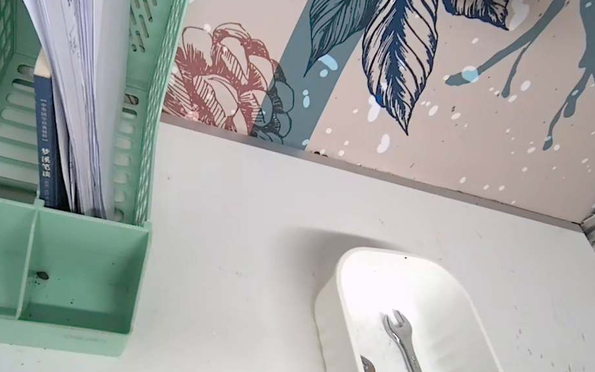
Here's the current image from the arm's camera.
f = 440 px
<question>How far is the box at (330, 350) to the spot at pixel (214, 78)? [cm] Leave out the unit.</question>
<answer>34.3</answer>
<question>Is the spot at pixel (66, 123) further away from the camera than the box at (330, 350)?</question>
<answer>no</answer>
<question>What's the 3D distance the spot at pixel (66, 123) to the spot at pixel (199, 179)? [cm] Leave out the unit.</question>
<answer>24.8</answer>
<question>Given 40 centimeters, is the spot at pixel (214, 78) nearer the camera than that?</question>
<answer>no</answer>
